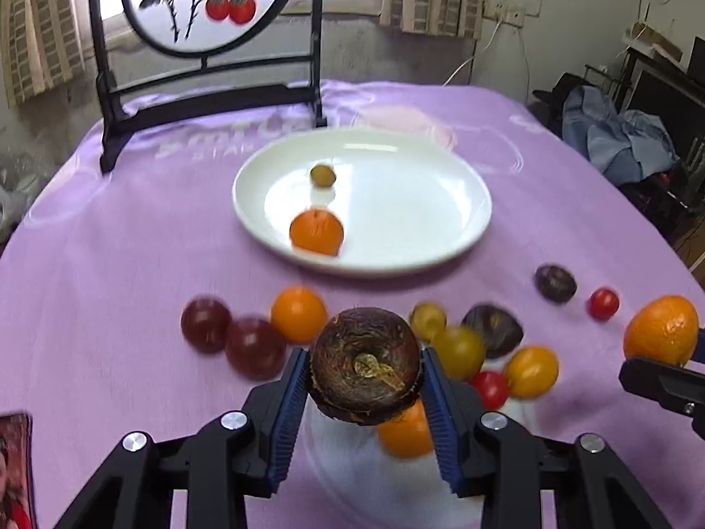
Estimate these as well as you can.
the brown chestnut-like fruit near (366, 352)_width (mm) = 36
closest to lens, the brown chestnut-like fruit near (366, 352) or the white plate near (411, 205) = brown chestnut-like fruit
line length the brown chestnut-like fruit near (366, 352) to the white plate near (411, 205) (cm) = 26
